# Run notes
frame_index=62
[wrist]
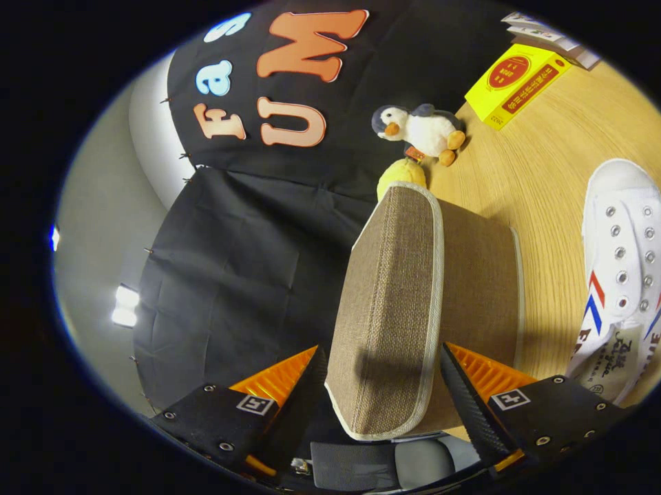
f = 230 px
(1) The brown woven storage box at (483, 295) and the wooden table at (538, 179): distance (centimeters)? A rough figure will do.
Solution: 19
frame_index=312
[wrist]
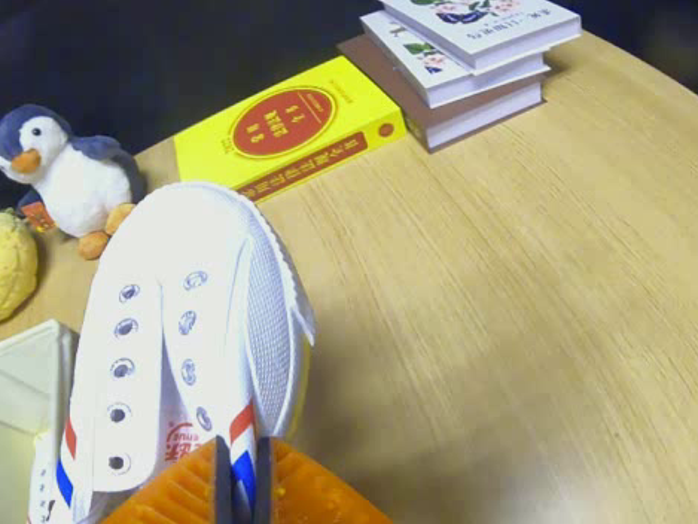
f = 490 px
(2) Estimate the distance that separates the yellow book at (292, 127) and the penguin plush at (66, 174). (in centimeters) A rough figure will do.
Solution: 27
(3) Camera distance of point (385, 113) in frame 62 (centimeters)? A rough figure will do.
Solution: 41
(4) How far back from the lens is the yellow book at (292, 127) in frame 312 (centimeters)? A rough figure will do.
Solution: 53
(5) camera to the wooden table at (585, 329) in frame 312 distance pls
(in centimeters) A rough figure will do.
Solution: 34
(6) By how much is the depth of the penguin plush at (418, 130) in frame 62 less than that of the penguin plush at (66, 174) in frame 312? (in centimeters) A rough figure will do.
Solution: 9
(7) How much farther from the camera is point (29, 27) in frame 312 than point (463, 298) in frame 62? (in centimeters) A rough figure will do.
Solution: 37
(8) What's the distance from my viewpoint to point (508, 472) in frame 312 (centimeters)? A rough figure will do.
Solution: 28
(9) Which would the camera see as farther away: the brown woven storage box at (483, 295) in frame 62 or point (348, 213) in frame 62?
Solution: point (348, 213) in frame 62
